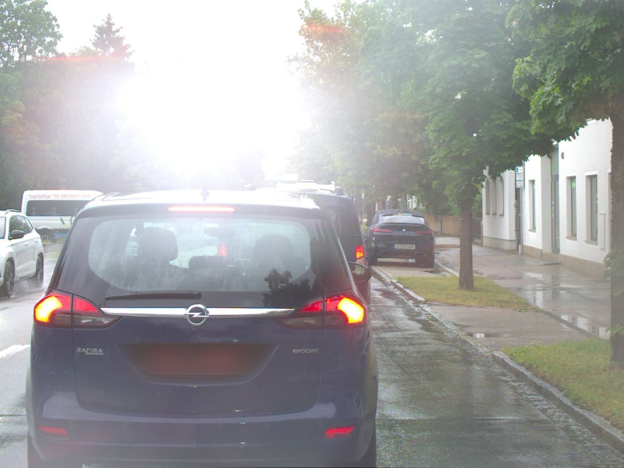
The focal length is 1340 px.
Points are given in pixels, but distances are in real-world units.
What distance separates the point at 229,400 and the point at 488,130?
20.2 meters

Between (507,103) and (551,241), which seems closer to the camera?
(507,103)

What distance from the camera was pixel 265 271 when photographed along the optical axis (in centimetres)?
635

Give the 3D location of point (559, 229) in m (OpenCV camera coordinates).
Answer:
(7.44, -0.14, 40.24)

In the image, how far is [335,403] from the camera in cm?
631

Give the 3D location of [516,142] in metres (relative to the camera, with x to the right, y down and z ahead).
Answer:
(3.58, -1.59, 23.31)

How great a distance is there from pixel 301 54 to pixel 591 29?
4496 centimetres

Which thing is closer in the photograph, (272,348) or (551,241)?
(272,348)

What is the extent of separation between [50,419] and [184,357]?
68cm

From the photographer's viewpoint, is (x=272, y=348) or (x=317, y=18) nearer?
(x=272, y=348)

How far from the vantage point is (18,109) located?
5160cm

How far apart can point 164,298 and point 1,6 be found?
4802 centimetres

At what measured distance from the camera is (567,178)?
3999 cm

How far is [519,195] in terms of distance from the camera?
4916cm

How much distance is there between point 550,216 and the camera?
40909 mm

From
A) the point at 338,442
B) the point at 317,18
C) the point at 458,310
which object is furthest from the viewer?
the point at 317,18

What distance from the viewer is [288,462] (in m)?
6.17

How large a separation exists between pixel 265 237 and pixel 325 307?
17.2 inches

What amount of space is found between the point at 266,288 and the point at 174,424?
0.78 meters

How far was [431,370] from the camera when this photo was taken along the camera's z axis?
20.8ft

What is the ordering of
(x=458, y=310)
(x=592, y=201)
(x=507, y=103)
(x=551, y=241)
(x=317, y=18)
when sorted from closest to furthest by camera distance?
(x=458, y=310), (x=507, y=103), (x=592, y=201), (x=551, y=241), (x=317, y=18)

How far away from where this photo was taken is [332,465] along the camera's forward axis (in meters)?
6.38

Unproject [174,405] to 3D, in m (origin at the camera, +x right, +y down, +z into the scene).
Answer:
(-0.64, 0.79, 6.23)
